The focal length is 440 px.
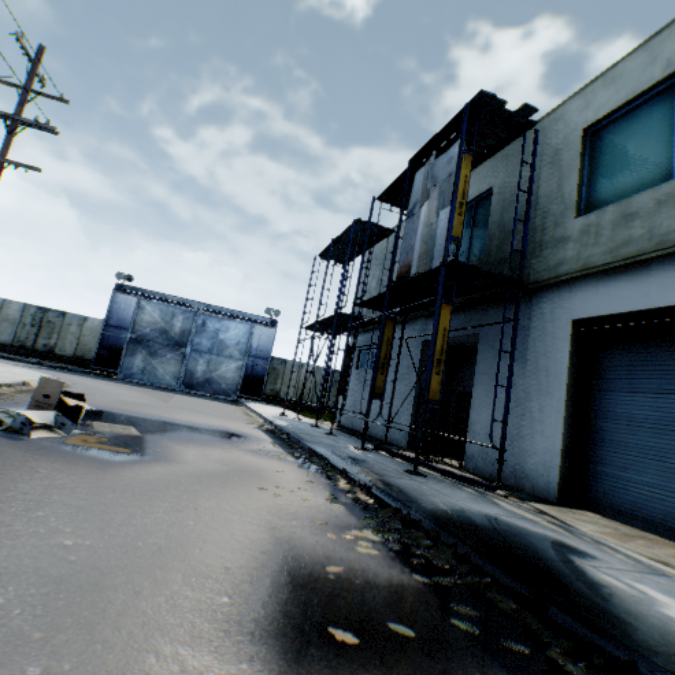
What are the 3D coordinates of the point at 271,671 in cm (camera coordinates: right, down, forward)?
(-34, 168, 232)

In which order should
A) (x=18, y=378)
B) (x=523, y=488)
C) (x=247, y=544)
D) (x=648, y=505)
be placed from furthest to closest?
1. (x=18, y=378)
2. (x=523, y=488)
3. (x=648, y=505)
4. (x=247, y=544)

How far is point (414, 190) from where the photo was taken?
13.2m

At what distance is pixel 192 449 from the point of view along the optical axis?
26.5 feet

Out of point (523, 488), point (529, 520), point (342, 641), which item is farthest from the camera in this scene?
point (523, 488)

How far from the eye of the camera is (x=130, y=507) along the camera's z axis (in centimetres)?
428

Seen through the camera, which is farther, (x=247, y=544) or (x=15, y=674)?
(x=247, y=544)

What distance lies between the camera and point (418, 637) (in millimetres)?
3031

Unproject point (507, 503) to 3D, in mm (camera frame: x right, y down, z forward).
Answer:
(3004, 2932, 8249)

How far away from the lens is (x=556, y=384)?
10.3m

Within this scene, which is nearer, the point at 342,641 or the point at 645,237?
the point at 342,641

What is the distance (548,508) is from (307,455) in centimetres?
496

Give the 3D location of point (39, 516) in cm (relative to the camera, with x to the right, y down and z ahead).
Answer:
(-246, 146, 356)

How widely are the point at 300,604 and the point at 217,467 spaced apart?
4232 millimetres

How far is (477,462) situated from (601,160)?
8.10 metres

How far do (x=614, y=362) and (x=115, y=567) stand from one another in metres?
9.64

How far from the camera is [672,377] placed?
823 cm

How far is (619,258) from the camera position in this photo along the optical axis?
9129 millimetres

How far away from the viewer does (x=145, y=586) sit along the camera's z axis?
2.86 metres

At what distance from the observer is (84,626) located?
7.60 ft

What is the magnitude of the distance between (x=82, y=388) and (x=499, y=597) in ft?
53.7

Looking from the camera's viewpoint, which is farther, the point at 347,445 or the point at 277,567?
the point at 347,445

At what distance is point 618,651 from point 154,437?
770 cm
